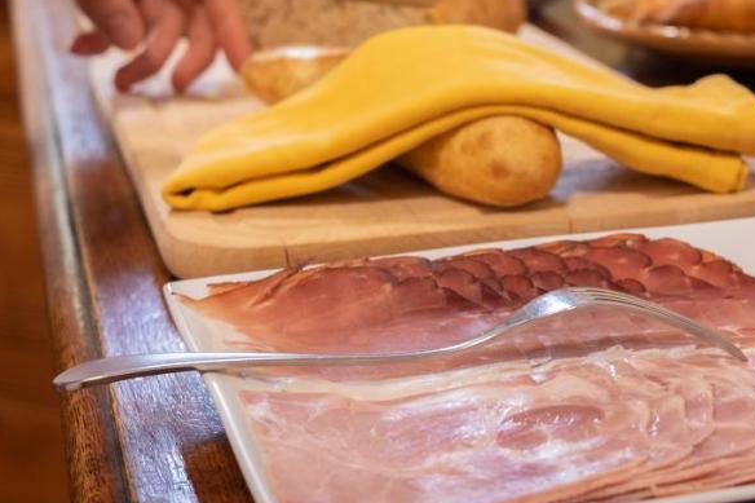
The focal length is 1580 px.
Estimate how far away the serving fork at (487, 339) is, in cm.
66.4
